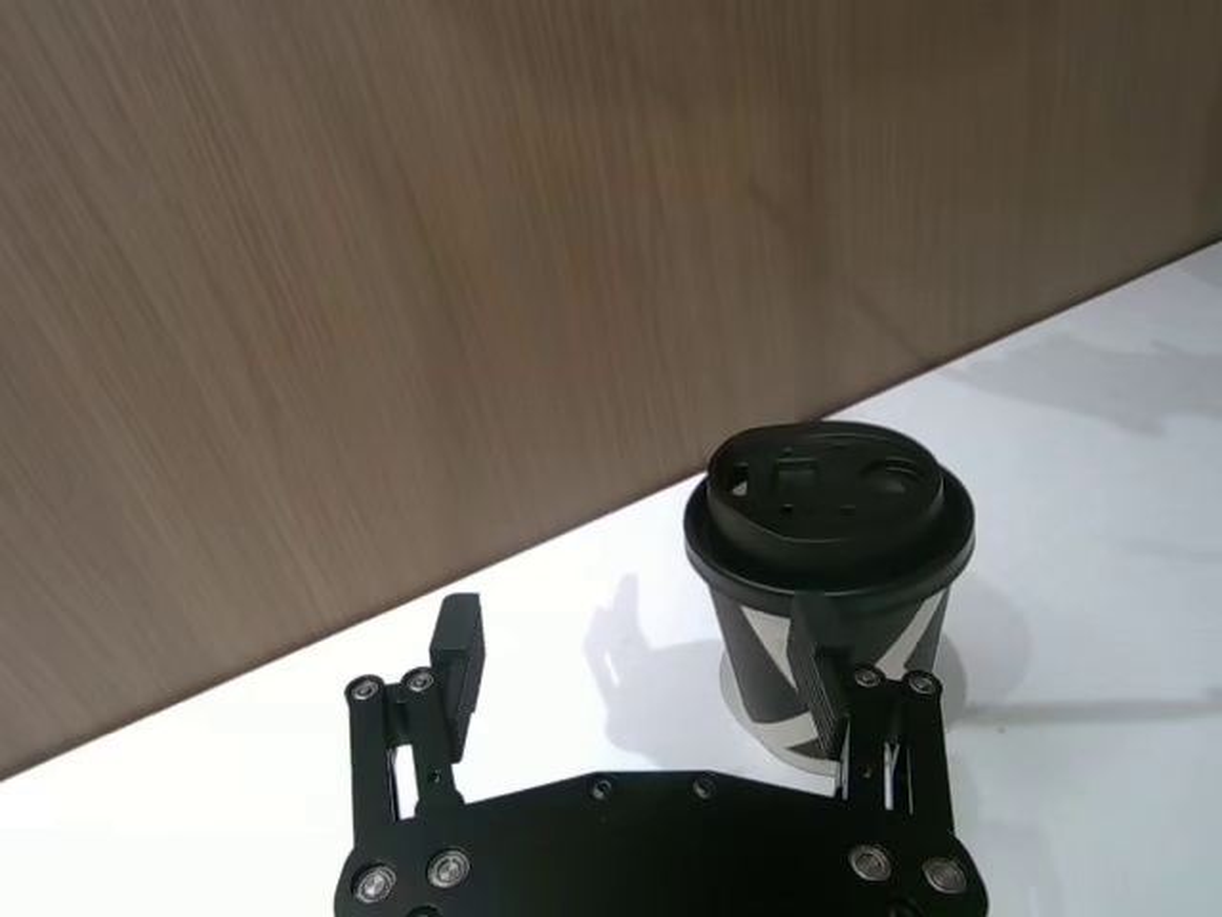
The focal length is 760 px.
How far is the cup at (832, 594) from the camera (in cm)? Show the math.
True size ~ 8.3 cm
Opposite edges: (685, 545), (940, 631)
Size in pixels = sqrt((940 - 685)**2 + (631 - 545)**2) = 269 px
Depth = focal length * true size / size in pixels = 760 * 8.3 / 269 = 23.4 cm
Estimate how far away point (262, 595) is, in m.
0.366
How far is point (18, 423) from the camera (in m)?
0.290
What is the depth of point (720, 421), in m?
0.454
